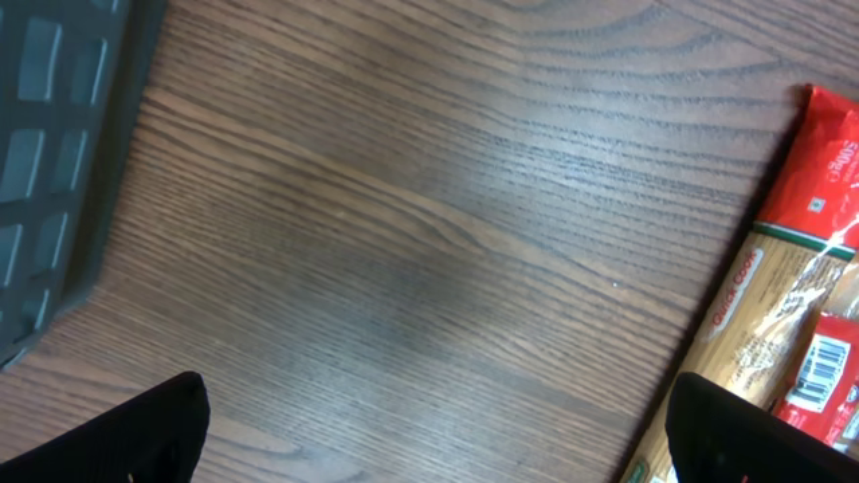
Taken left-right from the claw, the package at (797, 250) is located 167 mm to the right.
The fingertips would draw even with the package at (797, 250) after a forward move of 104 mm.
